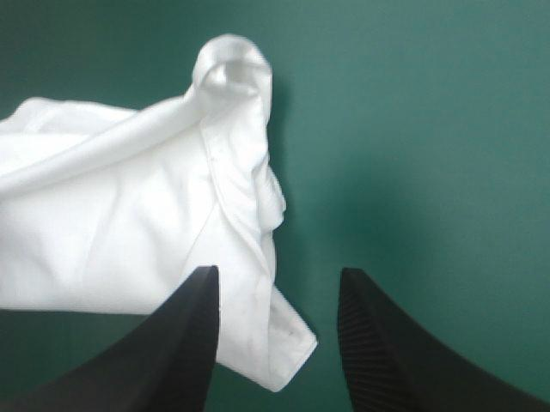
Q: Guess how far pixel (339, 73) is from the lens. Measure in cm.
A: 26.4
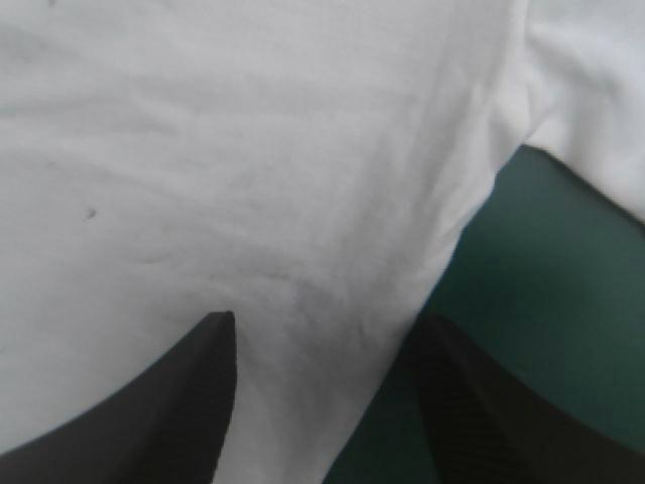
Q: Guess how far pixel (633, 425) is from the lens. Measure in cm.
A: 12.9
